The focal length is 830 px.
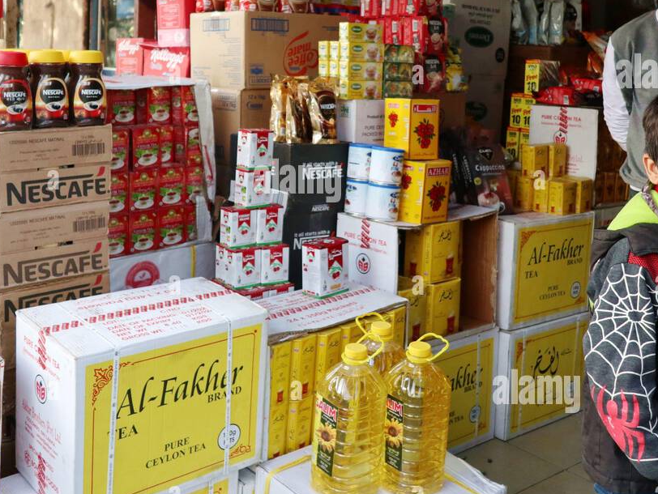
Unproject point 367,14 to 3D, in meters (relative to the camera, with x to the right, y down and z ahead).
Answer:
(0.21, -1.25, 4.42)

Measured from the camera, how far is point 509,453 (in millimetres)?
3840

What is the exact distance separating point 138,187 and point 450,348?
4.95ft

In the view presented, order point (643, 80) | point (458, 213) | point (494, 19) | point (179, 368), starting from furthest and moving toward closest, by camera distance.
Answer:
point (494, 19), point (458, 213), point (643, 80), point (179, 368)

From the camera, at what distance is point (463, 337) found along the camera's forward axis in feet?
12.3

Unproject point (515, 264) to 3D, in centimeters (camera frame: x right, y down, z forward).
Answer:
(86, 8, 386)

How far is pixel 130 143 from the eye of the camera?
3.32 m

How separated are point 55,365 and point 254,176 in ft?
4.17

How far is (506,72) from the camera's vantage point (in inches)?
213

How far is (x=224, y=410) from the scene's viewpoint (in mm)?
2590

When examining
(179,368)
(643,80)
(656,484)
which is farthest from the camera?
(643,80)

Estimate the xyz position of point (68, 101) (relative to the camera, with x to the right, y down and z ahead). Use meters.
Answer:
(-0.86, -0.48, 2.72)

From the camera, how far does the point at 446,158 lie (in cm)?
402

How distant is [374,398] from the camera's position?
2.59 meters

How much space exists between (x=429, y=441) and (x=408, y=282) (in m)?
1.13

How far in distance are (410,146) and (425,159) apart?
100 mm

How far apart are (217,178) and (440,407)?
176cm

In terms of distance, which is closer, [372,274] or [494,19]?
[372,274]

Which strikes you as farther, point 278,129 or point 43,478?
point 278,129

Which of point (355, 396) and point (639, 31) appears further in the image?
point (639, 31)

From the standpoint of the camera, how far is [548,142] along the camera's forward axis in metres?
4.46

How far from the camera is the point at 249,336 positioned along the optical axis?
261 cm

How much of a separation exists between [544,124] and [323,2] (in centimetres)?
140
